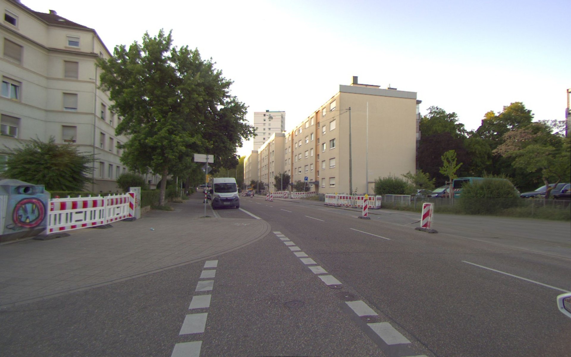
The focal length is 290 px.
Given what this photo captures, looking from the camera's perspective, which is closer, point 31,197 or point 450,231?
point 31,197

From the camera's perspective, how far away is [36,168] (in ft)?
49.5

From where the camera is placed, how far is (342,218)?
1635 centimetres

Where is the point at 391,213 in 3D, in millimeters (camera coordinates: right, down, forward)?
(6828, 2087, 19276)

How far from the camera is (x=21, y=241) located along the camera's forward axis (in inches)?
311

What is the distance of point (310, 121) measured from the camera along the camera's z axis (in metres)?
54.4

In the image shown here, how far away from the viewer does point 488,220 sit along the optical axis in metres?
12.0

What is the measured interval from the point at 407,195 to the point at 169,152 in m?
19.0

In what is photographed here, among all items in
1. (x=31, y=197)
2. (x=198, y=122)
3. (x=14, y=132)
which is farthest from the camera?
(x=14, y=132)

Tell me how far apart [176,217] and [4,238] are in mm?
7441

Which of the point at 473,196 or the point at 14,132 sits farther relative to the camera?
the point at 14,132

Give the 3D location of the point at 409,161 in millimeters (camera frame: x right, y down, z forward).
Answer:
(18302, -2765, 44077)

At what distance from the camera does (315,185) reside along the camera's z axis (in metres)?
52.0

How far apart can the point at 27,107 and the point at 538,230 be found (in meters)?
36.3

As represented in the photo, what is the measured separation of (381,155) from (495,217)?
32.2 m

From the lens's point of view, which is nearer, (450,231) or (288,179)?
(450,231)

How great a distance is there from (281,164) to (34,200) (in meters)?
70.0

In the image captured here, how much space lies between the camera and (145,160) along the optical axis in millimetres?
18350

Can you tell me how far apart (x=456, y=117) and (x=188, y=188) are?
5103 cm

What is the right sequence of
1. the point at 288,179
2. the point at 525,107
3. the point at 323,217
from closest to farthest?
the point at 323,217, the point at 525,107, the point at 288,179

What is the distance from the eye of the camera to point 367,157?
1676 inches

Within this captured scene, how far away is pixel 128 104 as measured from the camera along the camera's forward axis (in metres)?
18.8

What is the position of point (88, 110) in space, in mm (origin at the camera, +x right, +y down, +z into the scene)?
(-19356, -6540, 28432)
